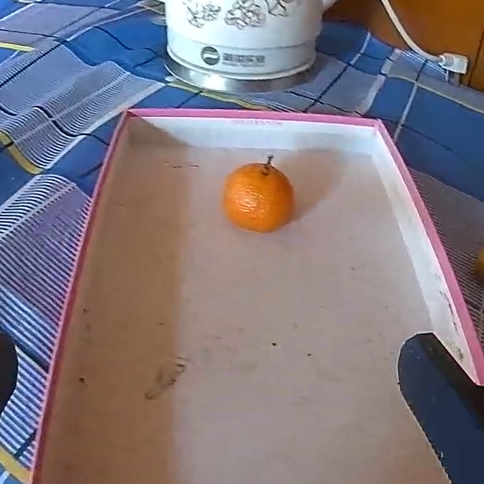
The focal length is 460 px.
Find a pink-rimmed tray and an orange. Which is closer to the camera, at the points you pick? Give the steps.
Pink-rimmed tray: pixel (237, 469), depth ~ 16.9 cm
Orange: pixel (257, 193), depth ~ 25.5 cm
Compare the depths: 16.9 < 25.5
Closer: pink-rimmed tray
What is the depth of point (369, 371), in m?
0.203
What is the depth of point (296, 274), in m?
0.249
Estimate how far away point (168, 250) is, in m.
0.259
